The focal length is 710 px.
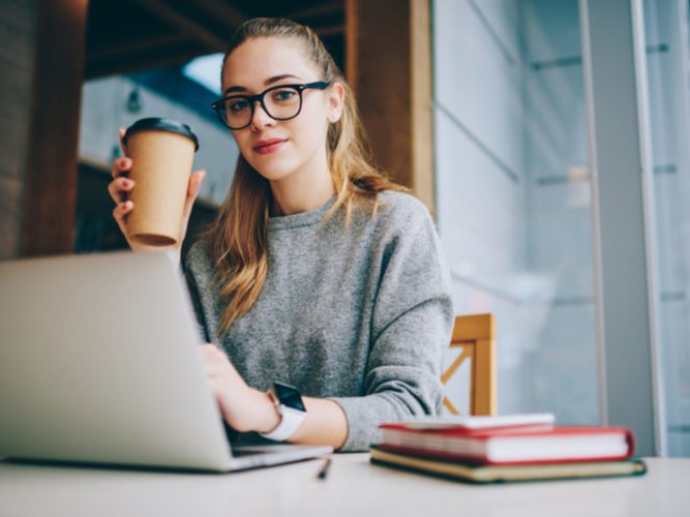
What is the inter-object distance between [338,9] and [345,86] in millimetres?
2887

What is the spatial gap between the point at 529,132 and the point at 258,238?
1694 mm

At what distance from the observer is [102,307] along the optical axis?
22.8 inches

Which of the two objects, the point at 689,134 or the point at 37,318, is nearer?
the point at 37,318

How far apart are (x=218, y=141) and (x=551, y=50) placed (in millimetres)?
2895

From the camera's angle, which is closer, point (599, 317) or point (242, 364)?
point (242, 364)

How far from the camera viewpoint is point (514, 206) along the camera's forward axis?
9.00ft

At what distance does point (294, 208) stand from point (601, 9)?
184 centimetres

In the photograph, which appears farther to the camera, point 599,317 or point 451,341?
point 599,317

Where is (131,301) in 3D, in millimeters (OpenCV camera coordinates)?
(-168, 34, 562)

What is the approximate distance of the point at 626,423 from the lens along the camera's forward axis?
2.40 m

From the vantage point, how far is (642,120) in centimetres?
251

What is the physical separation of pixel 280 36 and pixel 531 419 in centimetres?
91

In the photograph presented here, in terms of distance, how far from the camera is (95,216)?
12.6ft

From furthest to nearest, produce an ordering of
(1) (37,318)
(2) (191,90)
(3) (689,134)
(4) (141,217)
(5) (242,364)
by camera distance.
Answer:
(2) (191,90) > (3) (689,134) > (5) (242,364) > (4) (141,217) > (1) (37,318)

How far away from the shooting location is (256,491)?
0.54 meters

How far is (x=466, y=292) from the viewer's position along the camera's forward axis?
2736mm

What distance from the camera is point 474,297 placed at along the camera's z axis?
8.99ft

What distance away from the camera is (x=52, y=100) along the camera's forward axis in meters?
2.92

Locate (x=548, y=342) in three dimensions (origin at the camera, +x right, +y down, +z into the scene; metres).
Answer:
(0.75, 0.31, 2.58)

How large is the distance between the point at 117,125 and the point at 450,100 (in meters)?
2.06

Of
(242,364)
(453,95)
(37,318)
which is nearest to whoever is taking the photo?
(37,318)

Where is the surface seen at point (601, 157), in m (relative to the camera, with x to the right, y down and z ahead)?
(0.94, -0.37, 2.56)
